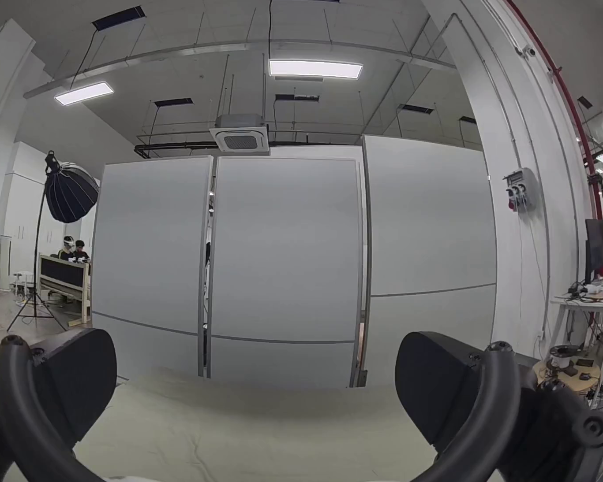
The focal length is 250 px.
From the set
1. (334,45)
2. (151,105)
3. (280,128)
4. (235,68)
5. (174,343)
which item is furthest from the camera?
(280,128)

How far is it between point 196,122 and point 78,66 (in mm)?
4231

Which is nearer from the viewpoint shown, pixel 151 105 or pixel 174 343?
pixel 174 343

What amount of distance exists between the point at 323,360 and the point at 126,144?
1022.8 cm

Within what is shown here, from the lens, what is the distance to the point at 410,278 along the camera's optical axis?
1624mm

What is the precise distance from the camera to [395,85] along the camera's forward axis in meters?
5.40

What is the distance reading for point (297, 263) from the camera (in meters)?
1.59

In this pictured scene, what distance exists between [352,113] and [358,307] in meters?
7.14

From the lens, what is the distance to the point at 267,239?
159.2cm

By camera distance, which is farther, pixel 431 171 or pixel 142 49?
pixel 142 49

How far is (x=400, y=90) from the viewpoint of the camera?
17.264 ft

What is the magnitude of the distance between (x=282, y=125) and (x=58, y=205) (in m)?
6.95

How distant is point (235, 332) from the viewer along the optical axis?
152.8 centimetres

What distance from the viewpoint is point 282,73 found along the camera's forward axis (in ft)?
9.16

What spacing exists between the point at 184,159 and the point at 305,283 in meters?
1.21

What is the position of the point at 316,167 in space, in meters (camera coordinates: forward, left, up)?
(1.653, -0.110, 0.497)

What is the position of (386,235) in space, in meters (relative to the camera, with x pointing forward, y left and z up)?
(1.632, -0.568, 0.025)

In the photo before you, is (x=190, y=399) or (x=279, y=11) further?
(x=279, y=11)

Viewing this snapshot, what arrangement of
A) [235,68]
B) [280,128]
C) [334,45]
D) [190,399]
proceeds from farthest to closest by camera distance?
1. [280,128]
2. [235,68]
3. [334,45]
4. [190,399]

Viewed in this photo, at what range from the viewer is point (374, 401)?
1014mm

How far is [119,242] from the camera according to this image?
1500mm

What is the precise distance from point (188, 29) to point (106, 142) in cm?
559.8

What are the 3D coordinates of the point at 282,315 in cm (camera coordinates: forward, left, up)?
(156.1, 11.0, -47.5)
